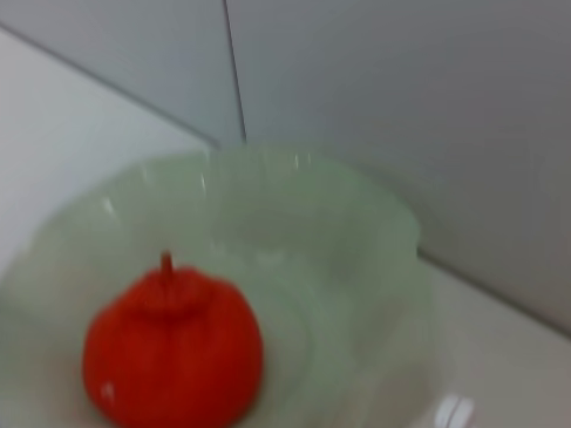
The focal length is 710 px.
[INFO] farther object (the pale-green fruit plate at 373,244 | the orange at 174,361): pale-green fruit plate
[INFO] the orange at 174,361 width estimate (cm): 8.2
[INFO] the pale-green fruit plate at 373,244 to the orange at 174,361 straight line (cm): 12.9
